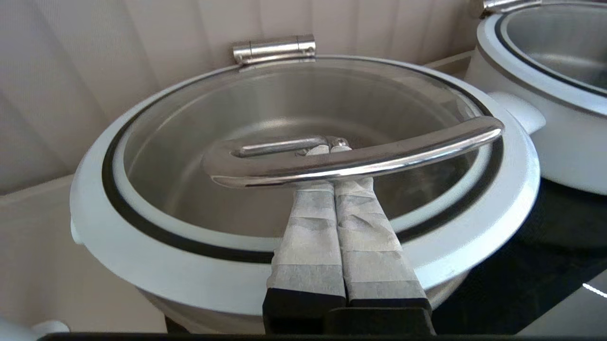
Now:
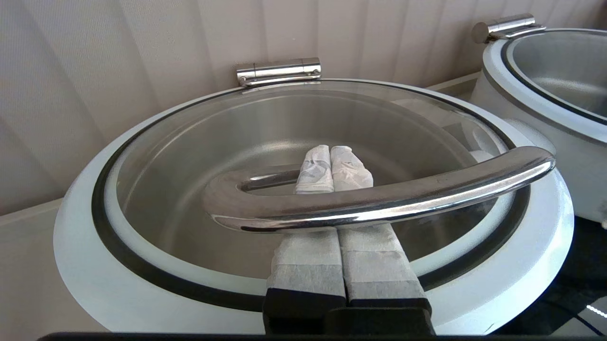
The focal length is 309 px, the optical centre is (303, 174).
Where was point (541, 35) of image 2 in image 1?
[537, 9]
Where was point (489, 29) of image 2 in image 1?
[484, 4]
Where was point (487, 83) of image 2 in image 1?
[480, 58]
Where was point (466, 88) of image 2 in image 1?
[462, 66]
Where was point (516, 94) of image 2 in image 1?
[508, 66]
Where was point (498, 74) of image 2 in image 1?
[491, 48]
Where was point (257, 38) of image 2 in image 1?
[253, 16]
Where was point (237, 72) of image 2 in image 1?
[233, 51]
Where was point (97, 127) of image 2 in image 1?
[99, 107]
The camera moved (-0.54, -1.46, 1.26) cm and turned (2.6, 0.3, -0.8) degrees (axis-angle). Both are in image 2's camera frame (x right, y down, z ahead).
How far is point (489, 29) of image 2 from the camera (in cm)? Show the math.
Same point in image 1: (484, 4)
Lens distortion: small
With the camera's turn undone = (484, 4) rotated by (-2.6, -0.3, 0.8) degrees = (480, 25)
Shift in x = 480 − 489 = -9 px, too small to triangulate
Estimated depth ≈ 50.4 cm
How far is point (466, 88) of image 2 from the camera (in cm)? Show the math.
Same point in image 1: (462, 66)
Lens distortion: small
With the camera's turn undone = (462, 66) rotated by (-2.6, -0.3, 0.8) degrees = (459, 84)
Shift in x = 459 − 466 = -7 px, too small to triangulate
Estimated depth ≈ 58.5 cm
